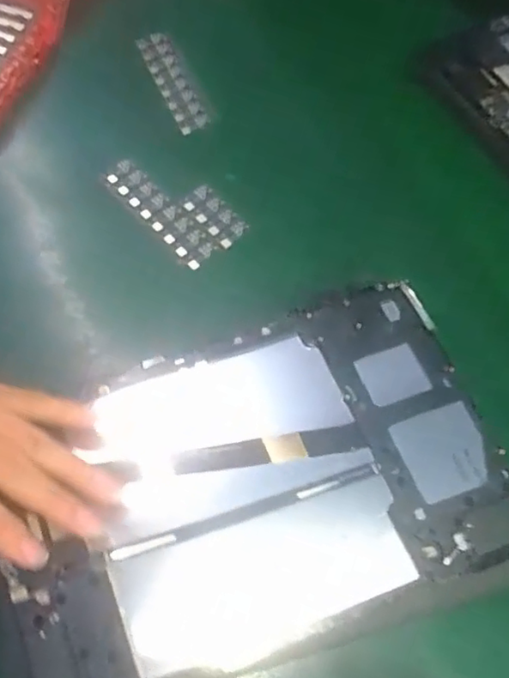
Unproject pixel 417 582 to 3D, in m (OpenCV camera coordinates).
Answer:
(0.071, 0.110, 0.267)

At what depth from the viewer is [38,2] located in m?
0.451

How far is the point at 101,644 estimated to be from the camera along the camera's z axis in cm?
23.9

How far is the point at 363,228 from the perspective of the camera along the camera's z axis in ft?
1.705

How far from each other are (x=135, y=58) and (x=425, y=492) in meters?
0.492

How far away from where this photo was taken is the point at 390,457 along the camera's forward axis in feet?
0.966

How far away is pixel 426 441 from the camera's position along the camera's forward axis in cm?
30.2

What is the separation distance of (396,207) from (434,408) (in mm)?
226

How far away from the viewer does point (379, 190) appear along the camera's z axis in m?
0.496

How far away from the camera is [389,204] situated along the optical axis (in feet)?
1.630

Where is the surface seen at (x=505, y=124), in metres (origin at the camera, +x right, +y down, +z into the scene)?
(0.154, -0.130, 0.430)

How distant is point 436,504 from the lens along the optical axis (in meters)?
0.284

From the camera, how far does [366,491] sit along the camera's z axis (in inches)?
11.19

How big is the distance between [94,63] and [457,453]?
507 mm

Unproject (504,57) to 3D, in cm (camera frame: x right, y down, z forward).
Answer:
(15.7, -17.7, 44.9)
